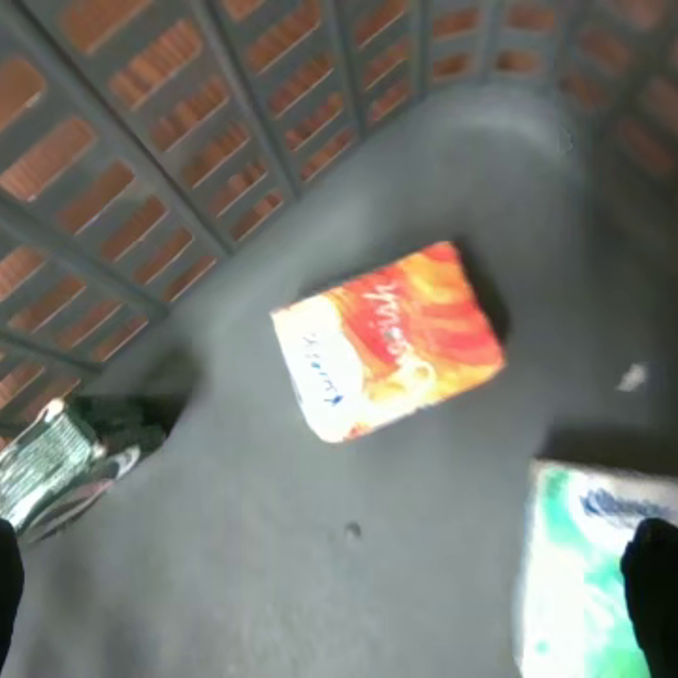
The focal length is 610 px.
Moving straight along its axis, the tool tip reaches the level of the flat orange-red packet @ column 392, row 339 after 12.9 cm.
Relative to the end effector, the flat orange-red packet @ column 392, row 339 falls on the right.
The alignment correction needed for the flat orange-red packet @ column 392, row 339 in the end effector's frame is 2.8 cm right and 2.6 cm down.
